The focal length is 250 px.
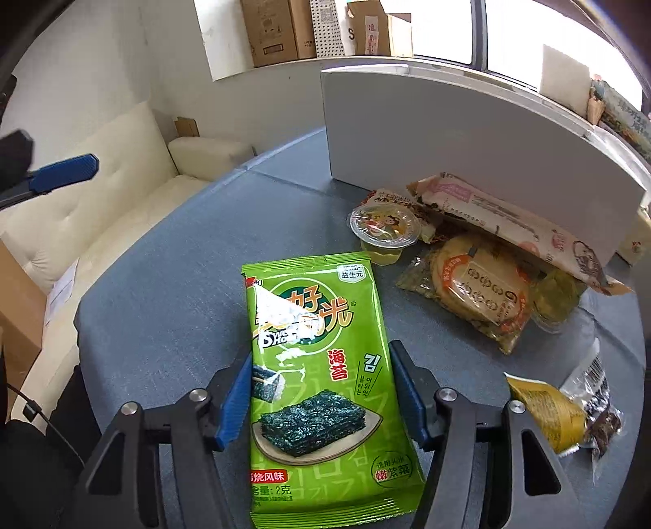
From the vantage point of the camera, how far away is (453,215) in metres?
0.139

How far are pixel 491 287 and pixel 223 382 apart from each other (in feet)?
0.509

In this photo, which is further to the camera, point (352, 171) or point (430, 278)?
point (352, 171)

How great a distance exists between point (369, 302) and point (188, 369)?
121 millimetres

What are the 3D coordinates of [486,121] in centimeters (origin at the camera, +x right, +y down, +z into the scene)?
(11.1, -10.7, 11.4)

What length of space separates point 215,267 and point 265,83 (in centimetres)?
60.7

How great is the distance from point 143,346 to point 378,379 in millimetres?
169

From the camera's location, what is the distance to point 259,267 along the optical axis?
0.140 m

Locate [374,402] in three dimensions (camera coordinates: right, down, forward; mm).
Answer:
(22, 50, 94)

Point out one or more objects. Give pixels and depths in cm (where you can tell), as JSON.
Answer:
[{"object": "dark clear packet", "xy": [598, 411]}, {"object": "jelly cup", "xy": [385, 232], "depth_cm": 15.1}, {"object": "long wrapped snack", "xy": [521, 228], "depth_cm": 11.0}, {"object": "yellow packet", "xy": [545, 411]}, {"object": "round biscuit pack", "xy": [476, 285], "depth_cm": 13.4}, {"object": "green seaweed snack packet", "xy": [317, 366], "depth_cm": 10.4}]

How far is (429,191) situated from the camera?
14.5 centimetres

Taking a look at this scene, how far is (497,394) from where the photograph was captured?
107mm

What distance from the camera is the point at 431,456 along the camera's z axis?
0.094 metres

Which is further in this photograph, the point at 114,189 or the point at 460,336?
the point at 114,189

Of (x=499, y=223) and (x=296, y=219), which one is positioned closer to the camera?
(x=499, y=223)

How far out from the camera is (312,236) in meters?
0.200

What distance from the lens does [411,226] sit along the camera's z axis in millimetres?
152

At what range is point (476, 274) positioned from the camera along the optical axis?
0.451ft
